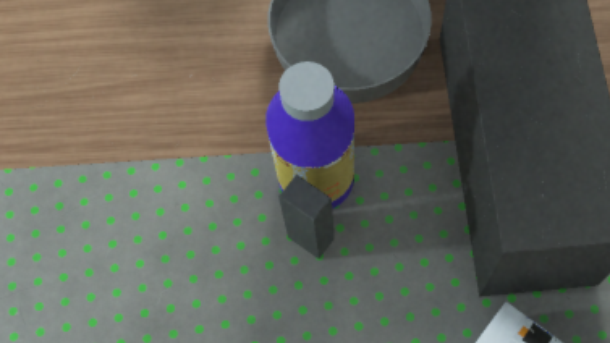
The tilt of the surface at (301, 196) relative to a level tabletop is 0°.
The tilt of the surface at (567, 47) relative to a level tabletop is 0°.
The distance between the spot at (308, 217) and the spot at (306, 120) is 60 millimeters.
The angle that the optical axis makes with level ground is 68°.
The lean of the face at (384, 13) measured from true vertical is 90°.
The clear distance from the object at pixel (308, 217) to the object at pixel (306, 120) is 5 millimeters.
